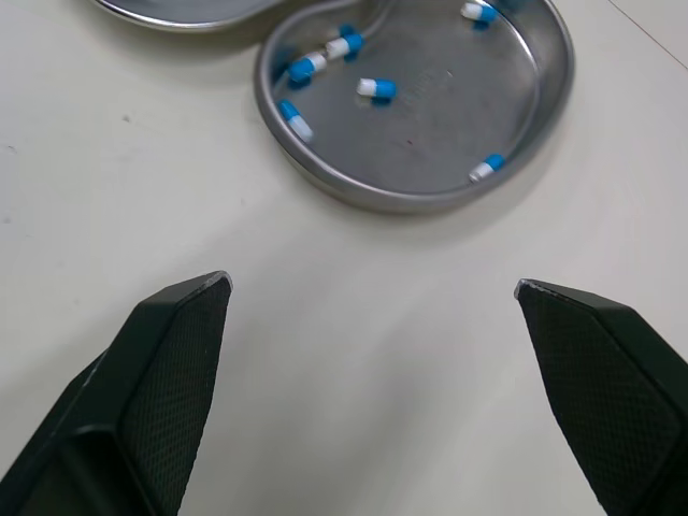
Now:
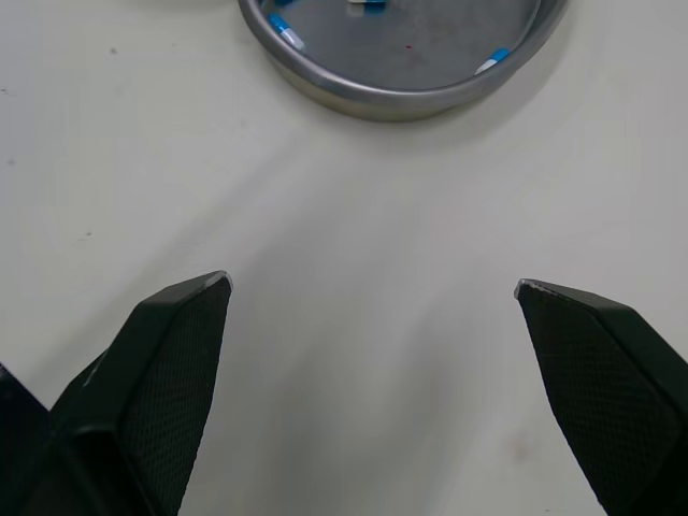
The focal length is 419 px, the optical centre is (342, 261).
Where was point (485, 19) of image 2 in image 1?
[483, 124]
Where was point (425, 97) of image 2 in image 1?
[421, 200]
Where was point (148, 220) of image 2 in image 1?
[137, 292]
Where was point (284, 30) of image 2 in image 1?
[293, 117]
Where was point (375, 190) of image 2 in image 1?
[365, 281]
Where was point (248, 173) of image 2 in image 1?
[243, 253]
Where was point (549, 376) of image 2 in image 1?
on the gripper
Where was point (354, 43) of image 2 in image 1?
[358, 134]
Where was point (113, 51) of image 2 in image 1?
[125, 119]
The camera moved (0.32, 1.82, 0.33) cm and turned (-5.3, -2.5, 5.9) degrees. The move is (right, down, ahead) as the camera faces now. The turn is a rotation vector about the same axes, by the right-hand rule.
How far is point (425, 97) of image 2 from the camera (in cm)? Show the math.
Match in image 1: (421, 200)
Lens distortion: small
With the camera's turn undone = (421, 200) rotated by (5.3, 2.5, -5.9) degrees = (433, 150)
Shift in y = 150 - 97 = 53 px
Pixels from centre = 150 - 261 = -111 px
Depth = (focal length * move down - pixels from centre * move ahead) / shift = (419 * 1.82 - (-111) * 0.33) / 53 = (762.58 - (-36.63)) / 53 = 799.21 / 53 = 15.1 cm
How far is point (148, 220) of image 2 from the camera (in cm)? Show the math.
Match in image 1: (137, 292)
Lens distortion: small
With the camera's turn undone = (137, 292) rotated by (5.3, 2.5, -5.9) degrees = (162, 272)
Shift in y = 272 - 220 = 52 px
Pixels from centre = 272 - 261 = 11 px
Depth = (focal length * move down - pixels from centre * move ahead) / shift = (419 * 1.82 - 11 * 0.33) / 52 = (762.58 - 3.63) / 52 = 758.95 / 52 = 14.6 cm
